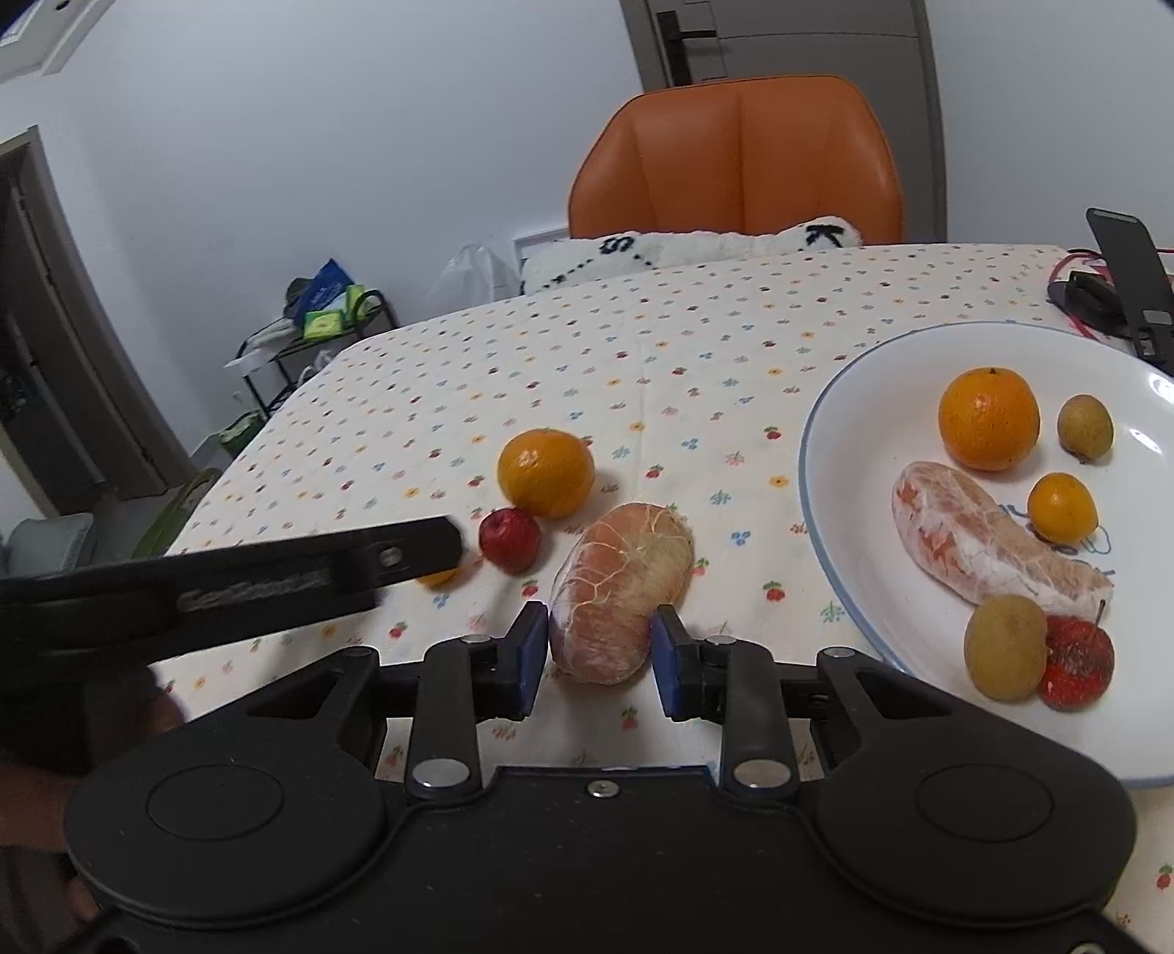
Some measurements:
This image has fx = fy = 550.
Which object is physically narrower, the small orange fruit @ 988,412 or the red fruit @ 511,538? The red fruit.
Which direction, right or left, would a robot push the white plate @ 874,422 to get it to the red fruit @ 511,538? Left.
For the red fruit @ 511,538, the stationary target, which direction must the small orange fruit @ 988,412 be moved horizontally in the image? Left.
